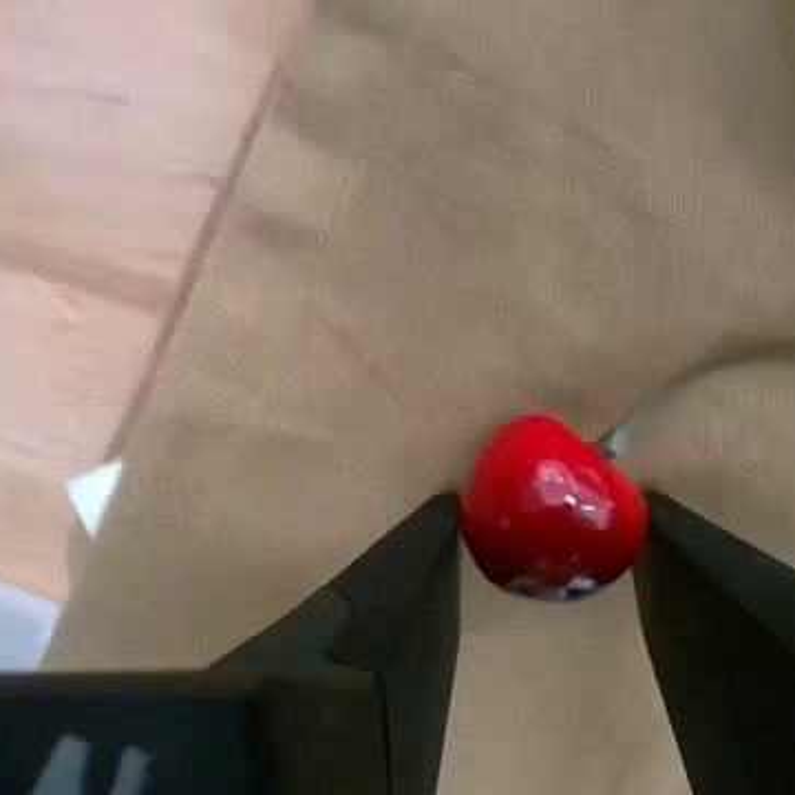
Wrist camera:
**Question:** Which half of the picture would contain the red cherry at (555, 509), right or left, after a flip that keeps the left and right edges where they are?
**Answer:** right

**Question:** From which side should air be blown at the thin stem at (718, 363) to move it toward the photo's middle, right or left?
**Answer:** right

**Question:** In a horizontally flipped, selfie-style version of this photo, is the thin stem at (718, 363) on the left or right?
**Answer:** left

**Question:** Using the usual image convention with the origin at the top-left corner, which has a greater row index: the thin stem at (718, 363) or the red cherry at (555, 509)?
**Answer:** the red cherry

